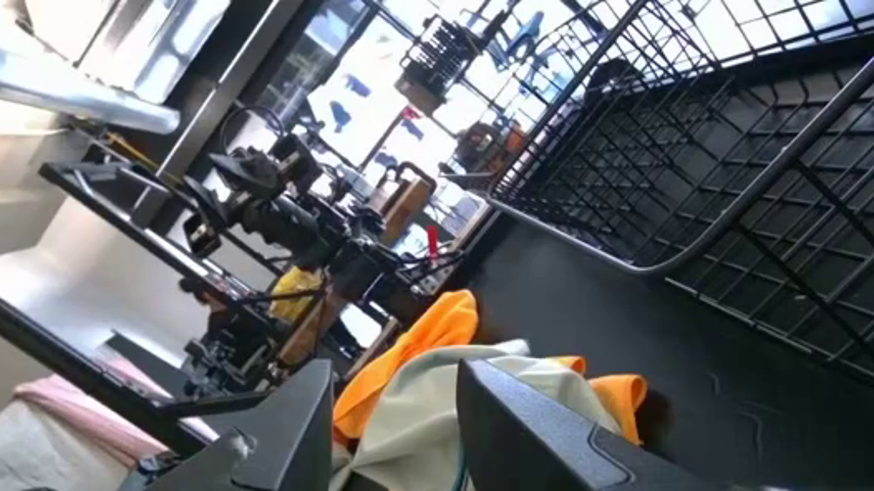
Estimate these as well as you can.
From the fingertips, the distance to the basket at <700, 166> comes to 439 mm.
